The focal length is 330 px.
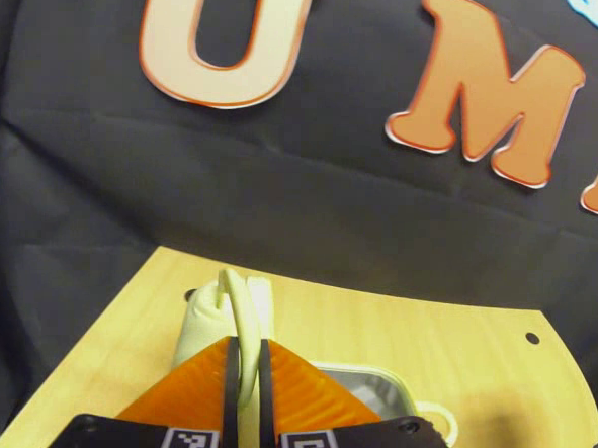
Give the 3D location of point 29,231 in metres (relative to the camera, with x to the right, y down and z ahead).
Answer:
(-0.671, 0.035, 0.609)

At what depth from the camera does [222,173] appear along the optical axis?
0.637 meters

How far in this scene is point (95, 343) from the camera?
0.449 m

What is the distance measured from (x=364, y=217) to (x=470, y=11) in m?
0.522

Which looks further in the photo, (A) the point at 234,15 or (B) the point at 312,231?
(B) the point at 312,231

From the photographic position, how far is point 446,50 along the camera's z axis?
0.462 meters

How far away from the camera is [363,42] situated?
0.480 metres

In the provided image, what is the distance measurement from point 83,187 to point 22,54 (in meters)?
0.427

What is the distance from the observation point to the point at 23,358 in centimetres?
64.6

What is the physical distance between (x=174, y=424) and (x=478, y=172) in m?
0.671

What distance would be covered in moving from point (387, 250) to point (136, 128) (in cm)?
61.8

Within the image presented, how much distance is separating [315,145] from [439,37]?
1.112ft

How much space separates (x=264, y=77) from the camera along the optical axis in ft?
1.674

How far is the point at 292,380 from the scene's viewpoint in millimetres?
109

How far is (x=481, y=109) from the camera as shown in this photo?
508 mm

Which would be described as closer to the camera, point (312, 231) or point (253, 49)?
point (253, 49)

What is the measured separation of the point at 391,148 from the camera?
573 mm

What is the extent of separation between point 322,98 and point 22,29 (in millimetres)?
743

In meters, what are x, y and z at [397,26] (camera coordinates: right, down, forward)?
(0.191, -0.385, 0.455)

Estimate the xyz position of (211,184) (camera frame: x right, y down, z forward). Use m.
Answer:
(-0.182, -0.093, 0.655)

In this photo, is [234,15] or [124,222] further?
[124,222]
